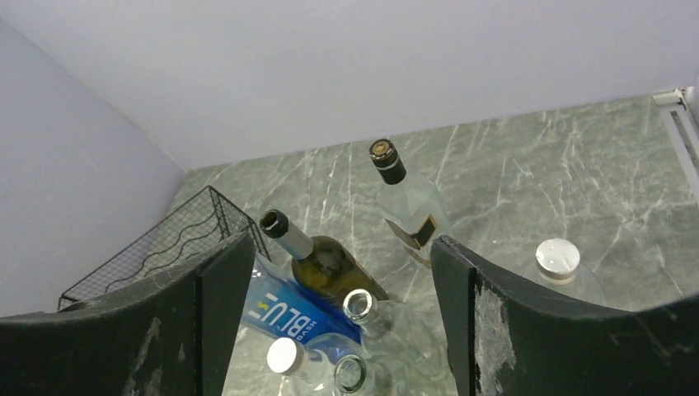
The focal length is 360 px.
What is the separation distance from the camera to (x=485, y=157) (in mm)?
666

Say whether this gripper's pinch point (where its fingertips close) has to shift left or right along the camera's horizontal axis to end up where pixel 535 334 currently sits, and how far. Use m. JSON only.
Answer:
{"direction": "right", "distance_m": 0.038}

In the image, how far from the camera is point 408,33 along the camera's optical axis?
59.8 centimetres

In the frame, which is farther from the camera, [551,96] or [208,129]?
[208,129]

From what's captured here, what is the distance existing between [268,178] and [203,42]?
33.0 cm

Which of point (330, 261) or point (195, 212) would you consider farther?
point (195, 212)

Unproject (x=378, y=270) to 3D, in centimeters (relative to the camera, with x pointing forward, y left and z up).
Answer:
(62.4, -4.0, -12.8)

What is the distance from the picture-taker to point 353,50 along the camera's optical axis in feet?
2.12

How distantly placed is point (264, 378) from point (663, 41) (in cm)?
82.0

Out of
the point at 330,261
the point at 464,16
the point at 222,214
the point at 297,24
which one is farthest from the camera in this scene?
the point at 222,214

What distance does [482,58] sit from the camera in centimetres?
60.9

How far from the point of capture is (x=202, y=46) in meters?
0.70

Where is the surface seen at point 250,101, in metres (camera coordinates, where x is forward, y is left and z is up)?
(0.796, 0.236, 0.212)

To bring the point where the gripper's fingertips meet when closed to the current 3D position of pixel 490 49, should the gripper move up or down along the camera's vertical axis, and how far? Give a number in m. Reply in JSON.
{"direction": "up", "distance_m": 0.264}

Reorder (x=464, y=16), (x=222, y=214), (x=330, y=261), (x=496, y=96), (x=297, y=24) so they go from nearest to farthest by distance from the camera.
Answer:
(x=330, y=261) → (x=464, y=16) → (x=297, y=24) → (x=496, y=96) → (x=222, y=214)

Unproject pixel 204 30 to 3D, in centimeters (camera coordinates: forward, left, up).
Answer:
(66.9, 28.7, 31.2)

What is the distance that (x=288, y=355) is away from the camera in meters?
0.35

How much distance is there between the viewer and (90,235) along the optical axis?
82.3cm

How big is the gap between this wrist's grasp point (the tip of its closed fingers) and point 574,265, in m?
0.23

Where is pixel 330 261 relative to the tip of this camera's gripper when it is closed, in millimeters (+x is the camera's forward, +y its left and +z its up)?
(281, 25, -60)

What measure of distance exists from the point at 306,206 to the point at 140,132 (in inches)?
21.55

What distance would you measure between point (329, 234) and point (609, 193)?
47.8 centimetres

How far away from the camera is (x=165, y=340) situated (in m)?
0.08

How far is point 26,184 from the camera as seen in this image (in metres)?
0.73

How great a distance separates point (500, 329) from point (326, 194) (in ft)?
2.32

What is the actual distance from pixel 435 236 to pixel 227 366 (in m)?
0.40
